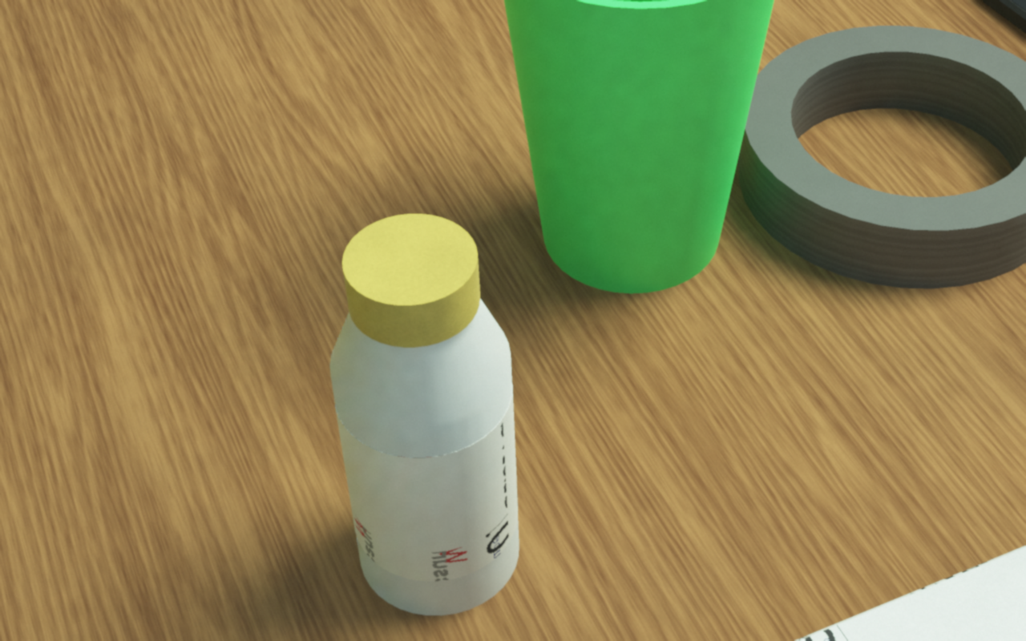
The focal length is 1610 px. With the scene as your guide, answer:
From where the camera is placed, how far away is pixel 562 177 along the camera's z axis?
470 millimetres

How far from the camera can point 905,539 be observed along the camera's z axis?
0.428 meters

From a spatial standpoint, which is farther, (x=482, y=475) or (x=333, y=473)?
(x=333, y=473)

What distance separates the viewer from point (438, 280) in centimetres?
35.0

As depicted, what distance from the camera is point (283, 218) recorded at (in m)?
0.528

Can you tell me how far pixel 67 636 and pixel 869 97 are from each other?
0.320 metres

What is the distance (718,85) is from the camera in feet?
1.440

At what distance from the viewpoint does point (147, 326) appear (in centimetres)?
49.4

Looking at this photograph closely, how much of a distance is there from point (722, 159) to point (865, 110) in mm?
114

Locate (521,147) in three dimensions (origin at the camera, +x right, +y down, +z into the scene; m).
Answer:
(0.003, -0.059, 0.551)

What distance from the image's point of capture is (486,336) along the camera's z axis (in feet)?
1.204

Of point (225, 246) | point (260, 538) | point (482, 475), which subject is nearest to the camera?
point (482, 475)

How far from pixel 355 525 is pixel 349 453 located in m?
0.033

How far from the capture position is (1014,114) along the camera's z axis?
527mm

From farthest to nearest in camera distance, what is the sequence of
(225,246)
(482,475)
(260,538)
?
1. (225,246)
2. (260,538)
3. (482,475)

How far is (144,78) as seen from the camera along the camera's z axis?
0.586 meters

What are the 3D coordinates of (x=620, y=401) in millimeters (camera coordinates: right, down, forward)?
(31, 23, 466)

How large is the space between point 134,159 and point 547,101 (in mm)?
173

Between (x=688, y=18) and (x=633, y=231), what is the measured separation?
0.264 feet

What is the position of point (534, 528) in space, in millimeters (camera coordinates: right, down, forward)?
(6, 56, 434)

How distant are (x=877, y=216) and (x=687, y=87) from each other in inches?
3.39

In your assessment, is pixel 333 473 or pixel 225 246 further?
pixel 225 246

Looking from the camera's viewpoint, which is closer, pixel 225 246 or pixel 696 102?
pixel 696 102
